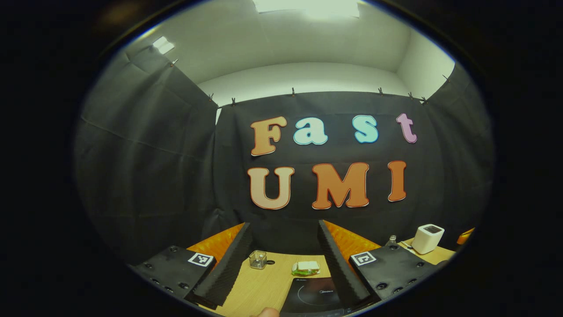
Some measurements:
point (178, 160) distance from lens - 63 centimetres.
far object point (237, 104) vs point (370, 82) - Point (370, 82).
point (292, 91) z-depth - 98 centimetres.
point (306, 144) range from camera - 86 centimetres.
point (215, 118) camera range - 104 centimetres.
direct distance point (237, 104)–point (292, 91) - 48 centimetres.
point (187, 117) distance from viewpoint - 72 centimetres.
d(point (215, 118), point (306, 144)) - 78 centimetres.
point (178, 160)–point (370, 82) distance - 223 centimetres.
